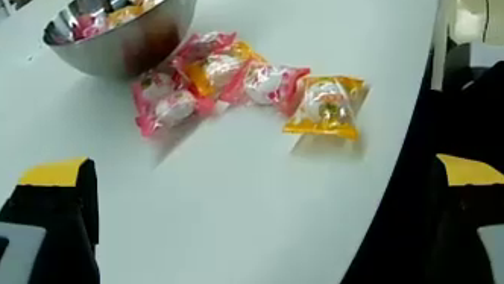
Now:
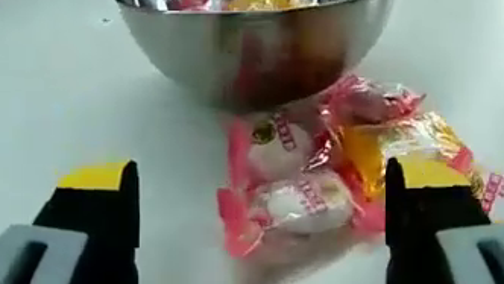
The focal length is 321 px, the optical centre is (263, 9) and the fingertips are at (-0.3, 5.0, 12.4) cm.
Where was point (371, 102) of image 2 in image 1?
[200, 48]
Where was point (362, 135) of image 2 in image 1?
[198, 66]
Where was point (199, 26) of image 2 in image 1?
[96, 42]
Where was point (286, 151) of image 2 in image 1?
[159, 87]
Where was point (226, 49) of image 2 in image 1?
[114, 48]
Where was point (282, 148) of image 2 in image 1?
[157, 86]
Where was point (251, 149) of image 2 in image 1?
[143, 92]
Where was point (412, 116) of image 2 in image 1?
[223, 48]
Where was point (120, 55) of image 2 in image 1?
[53, 78]
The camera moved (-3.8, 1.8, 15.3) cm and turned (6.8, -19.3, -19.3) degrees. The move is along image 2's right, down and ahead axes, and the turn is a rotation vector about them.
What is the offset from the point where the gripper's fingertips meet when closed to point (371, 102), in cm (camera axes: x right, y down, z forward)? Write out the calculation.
Same point in image 1: (200, 48)
Lens distortion: too large to triangulate
Depth: about 18.3 cm
Right of the camera: about 6.6 cm
Down from the camera: about 5.7 cm
Offset = (right, down, depth) - fingertips = (6.6, 5.7, 18.3) - (-0.3, 5.0, 12.4) = (6.9, 0.7, 5.9) cm
Between the fingers? no
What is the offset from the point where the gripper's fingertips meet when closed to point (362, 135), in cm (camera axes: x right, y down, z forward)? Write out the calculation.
Same point in image 1: (198, 66)
Lens distortion: too large to triangulate
Depth: about 15.5 cm
Right of the camera: about 5.2 cm
Down from the camera: about 6.7 cm
Offset = (right, down, depth) - fingertips = (5.2, 6.7, 15.5) - (-0.3, 5.0, 12.4) = (5.5, 1.7, 3.1) cm
Between the fingers? no
